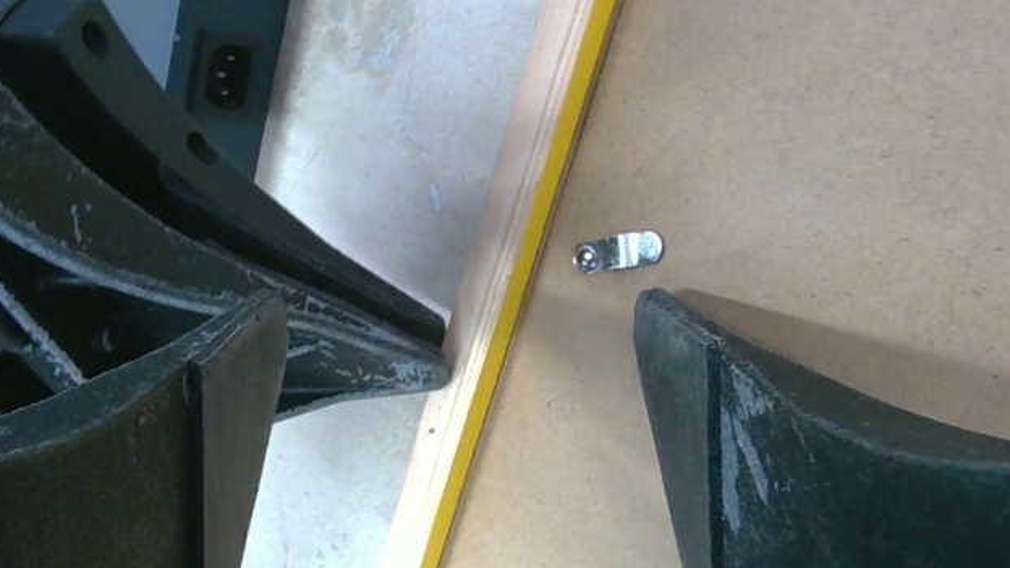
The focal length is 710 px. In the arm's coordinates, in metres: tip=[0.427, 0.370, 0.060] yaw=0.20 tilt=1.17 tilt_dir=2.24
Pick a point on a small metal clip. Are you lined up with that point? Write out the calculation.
Small metal clip: at (628, 251)
Spot straight below the gripper: (577, 299)
Offset right in the picture: about 0.018 m
Offset up in the picture: about 0.012 m
Picture right, in the arm's axes = (cos(yaw), sin(yaw)) = (cos(0.20), sin(0.20)) = (0.980, 0.199)
Picture up, in the arm's axes = (-sin(yaw), cos(yaw)) = (-0.199, 0.980)
Move = offset right * picture right + offset up * picture up = 0.018 * (0.980, 0.199) + 0.012 * (-0.199, 0.980) = (0.015, 0.015) m
Target = tip + move = (0.427, 0.370) + (0.015, 0.015) = (0.442, 0.385) m
Length of the move = sqrt(0.015^2 + 0.015^2) = 0.021 m
Lined up (within 0.02 m)? 0.021 >= 0.02, so no
